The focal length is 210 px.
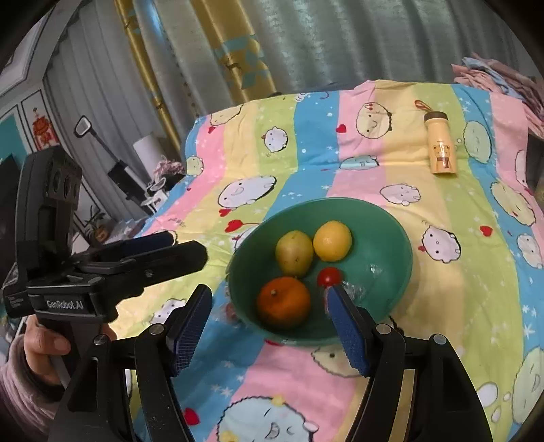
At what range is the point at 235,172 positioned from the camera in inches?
25.53

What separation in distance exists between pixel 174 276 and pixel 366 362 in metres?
0.103

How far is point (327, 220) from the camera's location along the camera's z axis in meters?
0.296

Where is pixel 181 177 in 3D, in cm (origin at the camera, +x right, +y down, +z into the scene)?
(-39.1, -24.0, 84.4)

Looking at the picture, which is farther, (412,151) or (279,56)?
(279,56)

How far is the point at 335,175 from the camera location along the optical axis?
46.5cm

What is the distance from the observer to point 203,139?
65.8cm

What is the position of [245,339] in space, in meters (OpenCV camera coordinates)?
(-0.031, 0.137, 0.244)

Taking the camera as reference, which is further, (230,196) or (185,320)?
(230,196)

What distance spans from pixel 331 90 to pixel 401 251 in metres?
0.489

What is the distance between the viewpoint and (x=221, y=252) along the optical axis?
393 mm

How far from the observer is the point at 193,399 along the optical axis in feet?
0.615

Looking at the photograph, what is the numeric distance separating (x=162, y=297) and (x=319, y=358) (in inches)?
11.90

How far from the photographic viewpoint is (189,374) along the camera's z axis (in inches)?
8.53

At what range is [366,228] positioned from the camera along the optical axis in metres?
0.261

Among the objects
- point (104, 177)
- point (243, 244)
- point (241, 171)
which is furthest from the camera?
point (104, 177)

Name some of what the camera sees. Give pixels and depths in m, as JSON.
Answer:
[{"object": "yellow bear bottle", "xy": [440, 150], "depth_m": 0.304}, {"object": "small red tomato", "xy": [329, 276], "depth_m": 0.250}, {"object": "lemon", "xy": [332, 240], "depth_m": 0.271}, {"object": "yellow-green pear", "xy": [294, 252], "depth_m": 0.274}, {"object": "green bowl", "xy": [391, 238], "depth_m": 0.219}]

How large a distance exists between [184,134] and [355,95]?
37.22 inches
